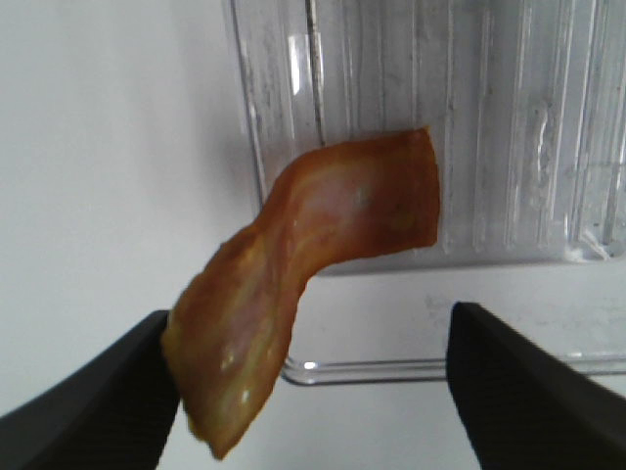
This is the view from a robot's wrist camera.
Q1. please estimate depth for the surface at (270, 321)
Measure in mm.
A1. 122 mm

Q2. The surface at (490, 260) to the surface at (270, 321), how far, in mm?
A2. 98 mm

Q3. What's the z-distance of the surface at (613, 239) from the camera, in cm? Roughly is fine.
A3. 18 cm

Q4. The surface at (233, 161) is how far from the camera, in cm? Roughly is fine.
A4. 17 cm

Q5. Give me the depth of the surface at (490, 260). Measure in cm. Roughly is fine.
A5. 18 cm

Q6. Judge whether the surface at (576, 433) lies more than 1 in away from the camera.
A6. yes

